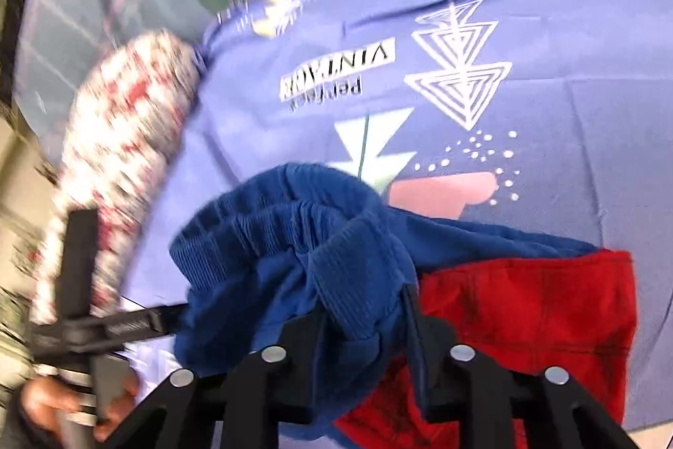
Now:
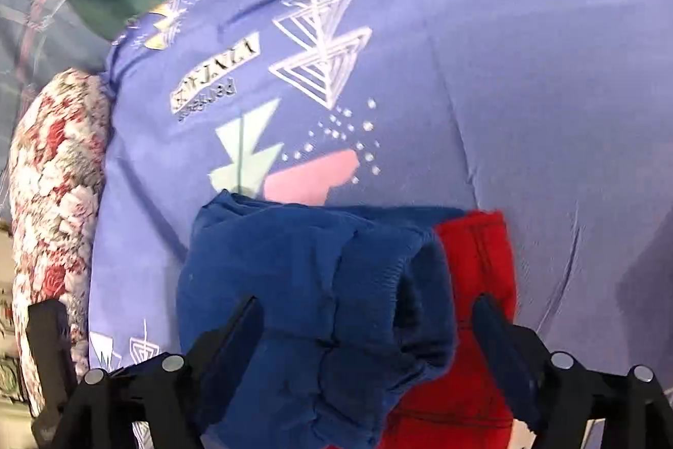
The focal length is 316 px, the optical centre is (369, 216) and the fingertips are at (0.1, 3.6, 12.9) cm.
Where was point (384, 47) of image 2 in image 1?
[523, 83]
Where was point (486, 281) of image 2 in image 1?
[617, 312]
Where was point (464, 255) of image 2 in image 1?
[601, 286]
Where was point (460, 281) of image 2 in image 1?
[594, 309]
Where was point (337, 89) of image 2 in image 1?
[476, 112]
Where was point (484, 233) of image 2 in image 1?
[619, 268]
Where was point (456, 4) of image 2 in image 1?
[591, 58]
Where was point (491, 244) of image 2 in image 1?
[623, 279]
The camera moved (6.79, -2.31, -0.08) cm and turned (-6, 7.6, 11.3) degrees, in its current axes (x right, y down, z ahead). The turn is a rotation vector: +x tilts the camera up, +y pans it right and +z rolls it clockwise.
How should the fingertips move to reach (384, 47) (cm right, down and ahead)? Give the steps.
Match in image 1: (523, 83)
Lens distortion: too large to triangulate
Estimated depth ~ 24.8 cm
Right of the camera ~ 1.3 cm
Down from the camera ~ -14.8 cm
Offset = (right, down, depth) - fingertips = (1.3, -14.8, 24.8) - (0.1, 3.6, 12.9) = (1.2, -18.4, 11.9) cm
Between the fingers? no
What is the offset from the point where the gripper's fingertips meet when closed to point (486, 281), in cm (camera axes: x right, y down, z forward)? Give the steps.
Match in image 1: (617, 312)
Lens distortion: too large to triangulate
Estimated depth ~ 15.8 cm
Right of the camera ~ 6.2 cm
Down from the camera ~ 3.4 cm
Offset = (right, down, depth) - fingertips = (6.2, 3.4, 15.8) - (0.1, 3.6, 12.9) = (6.1, -0.2, 2.9) cm
Between the fingers? no
